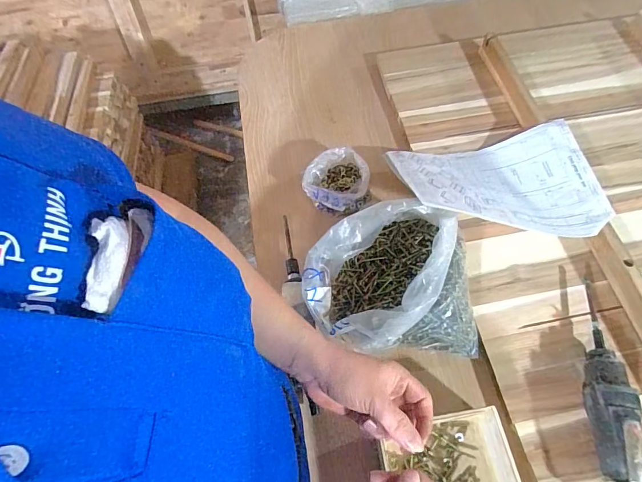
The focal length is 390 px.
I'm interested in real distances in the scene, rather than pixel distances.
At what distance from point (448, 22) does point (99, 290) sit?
90.5cm

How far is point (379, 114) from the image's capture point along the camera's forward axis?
2.353ft

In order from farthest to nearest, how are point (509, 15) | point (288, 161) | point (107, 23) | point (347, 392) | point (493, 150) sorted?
point (107, 23), point (509, 15), point (288, 161), point (493, 150), point (347, 392)

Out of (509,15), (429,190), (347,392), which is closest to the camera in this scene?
(347,392)

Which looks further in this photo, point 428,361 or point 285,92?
point 285,92

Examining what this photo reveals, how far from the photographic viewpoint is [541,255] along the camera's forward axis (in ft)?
1.804

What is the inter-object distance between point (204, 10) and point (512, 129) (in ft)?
4.292

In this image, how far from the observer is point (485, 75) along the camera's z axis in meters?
0.737

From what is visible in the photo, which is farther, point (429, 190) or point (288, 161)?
point (288, 161)

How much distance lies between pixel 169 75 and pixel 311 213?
1.289 meters

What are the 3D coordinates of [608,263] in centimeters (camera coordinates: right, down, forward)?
(40.6, 3.2, 52.9)

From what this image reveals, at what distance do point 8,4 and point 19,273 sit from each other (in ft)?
5.675

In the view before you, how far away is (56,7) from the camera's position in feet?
4.682

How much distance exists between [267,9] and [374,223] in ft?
4.509

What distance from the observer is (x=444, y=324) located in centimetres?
47.2

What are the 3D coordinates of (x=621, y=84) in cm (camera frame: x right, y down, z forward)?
(57.3, -29.9, 71.2)

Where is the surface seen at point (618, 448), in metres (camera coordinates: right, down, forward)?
(0.312, 0.217, 0.392)

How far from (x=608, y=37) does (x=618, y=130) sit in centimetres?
26.1

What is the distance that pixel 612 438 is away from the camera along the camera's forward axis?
15.72 inches

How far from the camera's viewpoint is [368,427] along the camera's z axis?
36.4cm

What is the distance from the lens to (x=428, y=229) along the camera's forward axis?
528mm

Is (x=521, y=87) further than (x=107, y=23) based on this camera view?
No

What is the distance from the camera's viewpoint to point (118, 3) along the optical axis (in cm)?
142.4
